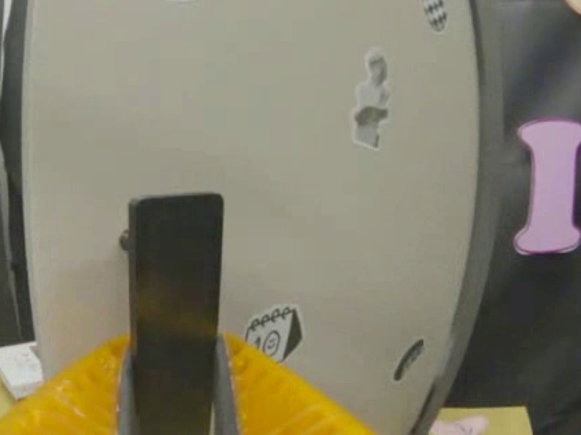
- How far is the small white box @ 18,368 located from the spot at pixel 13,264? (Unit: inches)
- ~22.2 inches
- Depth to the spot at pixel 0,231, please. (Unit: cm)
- The camera is 108.1 centimeters from the spot at pixel 0,231.
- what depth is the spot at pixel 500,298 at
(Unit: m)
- Depth: 0.933 meters.
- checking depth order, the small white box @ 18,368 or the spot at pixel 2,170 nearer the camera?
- It's the small white box @ 18,368.
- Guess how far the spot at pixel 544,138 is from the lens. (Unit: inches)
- 33.1 inches or so.
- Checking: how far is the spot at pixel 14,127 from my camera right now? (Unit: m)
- 1.041 meters, roughly.
